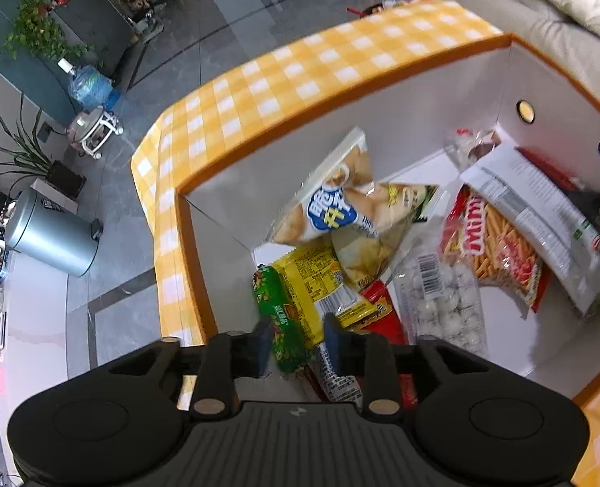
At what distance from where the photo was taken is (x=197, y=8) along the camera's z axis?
2.120 metres

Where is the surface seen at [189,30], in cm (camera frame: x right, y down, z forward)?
(-87.1, -170.8, 180.1)

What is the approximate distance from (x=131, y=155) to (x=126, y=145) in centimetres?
13.6

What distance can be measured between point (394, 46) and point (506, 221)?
309 mm

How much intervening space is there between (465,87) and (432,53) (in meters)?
0.050

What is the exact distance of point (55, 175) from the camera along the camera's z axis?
1147mm

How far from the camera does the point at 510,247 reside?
0.544 ft

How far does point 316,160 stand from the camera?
20.7cm

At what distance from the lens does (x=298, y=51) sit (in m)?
0.394

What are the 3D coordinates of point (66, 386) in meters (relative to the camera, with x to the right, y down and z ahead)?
(-0.060, 0.037, 0.052)

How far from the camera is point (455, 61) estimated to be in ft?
0.533

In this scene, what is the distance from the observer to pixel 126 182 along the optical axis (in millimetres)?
1138

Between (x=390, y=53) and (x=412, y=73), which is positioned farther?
(x=390, y=53)

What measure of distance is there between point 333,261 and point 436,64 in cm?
16.5

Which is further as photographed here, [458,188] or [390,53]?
[390,53]

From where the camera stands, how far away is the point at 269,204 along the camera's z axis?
231 mm

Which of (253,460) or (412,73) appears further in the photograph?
(412,73)
